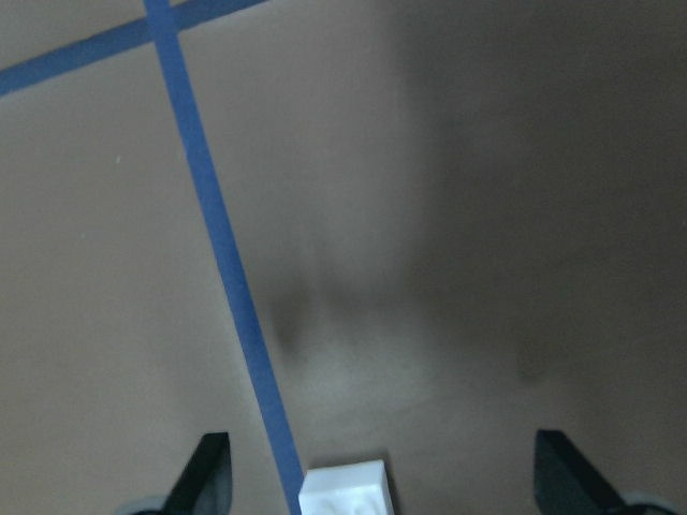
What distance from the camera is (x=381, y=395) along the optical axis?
20.1 cm

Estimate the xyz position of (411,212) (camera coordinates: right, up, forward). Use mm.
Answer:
(25, 18, 194)

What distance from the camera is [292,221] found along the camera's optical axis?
0.653ft

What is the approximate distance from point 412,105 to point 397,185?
0.101ft

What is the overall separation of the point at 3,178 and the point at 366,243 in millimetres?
157

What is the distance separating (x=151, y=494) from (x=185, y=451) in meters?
0.03

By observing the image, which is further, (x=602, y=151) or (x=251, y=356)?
(x=251, y=356)

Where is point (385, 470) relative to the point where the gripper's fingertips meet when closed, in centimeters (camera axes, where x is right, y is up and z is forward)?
(0.4, -2.8, 4.2)

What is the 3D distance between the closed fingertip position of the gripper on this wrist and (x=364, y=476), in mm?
42

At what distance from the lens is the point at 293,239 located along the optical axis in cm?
20.0

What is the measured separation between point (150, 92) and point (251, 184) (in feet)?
0.18

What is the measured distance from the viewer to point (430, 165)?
0.19m

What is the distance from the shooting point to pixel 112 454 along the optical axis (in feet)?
0.71

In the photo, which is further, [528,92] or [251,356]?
[251,356]

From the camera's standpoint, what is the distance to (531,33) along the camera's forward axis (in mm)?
184

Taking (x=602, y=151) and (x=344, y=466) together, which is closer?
(x=602, y=151)

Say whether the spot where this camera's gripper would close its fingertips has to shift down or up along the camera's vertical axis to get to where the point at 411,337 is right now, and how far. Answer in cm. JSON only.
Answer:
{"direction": "up", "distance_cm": 2.6}

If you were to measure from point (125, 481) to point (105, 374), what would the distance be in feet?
0.16

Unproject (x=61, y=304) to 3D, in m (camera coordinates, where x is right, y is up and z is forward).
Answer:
(-0.122, -0.019, 0.214)

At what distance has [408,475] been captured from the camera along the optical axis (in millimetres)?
203

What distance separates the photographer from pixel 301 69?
0.19 m

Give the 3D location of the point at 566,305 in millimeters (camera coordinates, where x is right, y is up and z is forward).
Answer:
(84, -17, 190)

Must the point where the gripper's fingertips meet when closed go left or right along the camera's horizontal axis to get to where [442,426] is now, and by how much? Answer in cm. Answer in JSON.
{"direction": "right", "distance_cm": 2.6}

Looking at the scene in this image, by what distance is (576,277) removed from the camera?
189 mm
